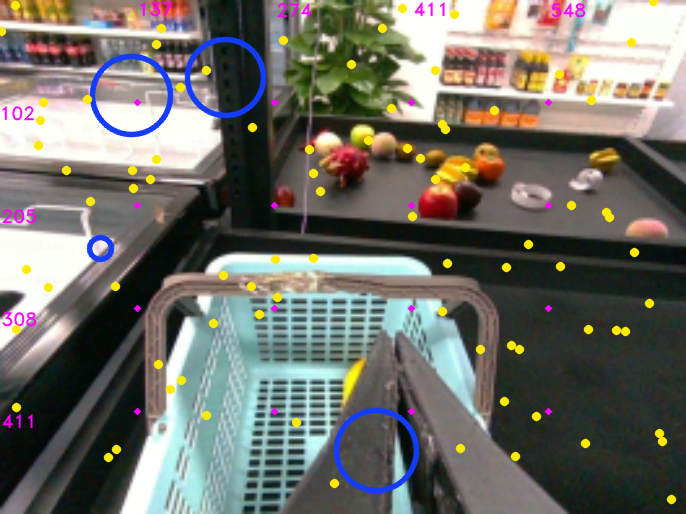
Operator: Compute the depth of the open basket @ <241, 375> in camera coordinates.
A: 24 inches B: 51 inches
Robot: A
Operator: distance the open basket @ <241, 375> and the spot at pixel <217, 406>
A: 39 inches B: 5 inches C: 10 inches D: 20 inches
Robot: B
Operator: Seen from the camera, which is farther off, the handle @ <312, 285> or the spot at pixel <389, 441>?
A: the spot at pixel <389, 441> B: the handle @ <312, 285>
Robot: B
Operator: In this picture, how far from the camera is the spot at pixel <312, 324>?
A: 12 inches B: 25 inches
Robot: B
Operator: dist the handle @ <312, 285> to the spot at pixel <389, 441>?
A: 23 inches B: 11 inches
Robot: B
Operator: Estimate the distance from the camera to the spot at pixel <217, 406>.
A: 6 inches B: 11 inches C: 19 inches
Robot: C
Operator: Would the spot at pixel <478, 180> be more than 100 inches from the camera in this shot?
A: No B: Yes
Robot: A
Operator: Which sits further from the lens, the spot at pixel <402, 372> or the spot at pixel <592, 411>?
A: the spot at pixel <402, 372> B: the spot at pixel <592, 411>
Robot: B
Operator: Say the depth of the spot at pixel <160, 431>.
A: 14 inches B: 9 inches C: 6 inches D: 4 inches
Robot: A
